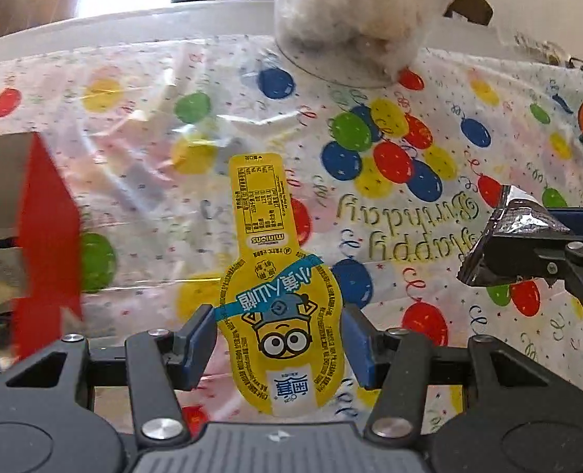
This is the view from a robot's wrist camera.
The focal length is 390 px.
Q1. Check whether the camera can see a white table. (yes/no)
A1. Yes

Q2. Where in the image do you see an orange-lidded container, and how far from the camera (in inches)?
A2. Can't see any orange-lidded container

Q3. Distance of the surface at (19, 326) from the lens?
A3. 6.2 inches

Q4. Is the surface at (314, 223) or is the surface at (242, 365) the farther one from the camera?
A4. The surface at (314, 223)

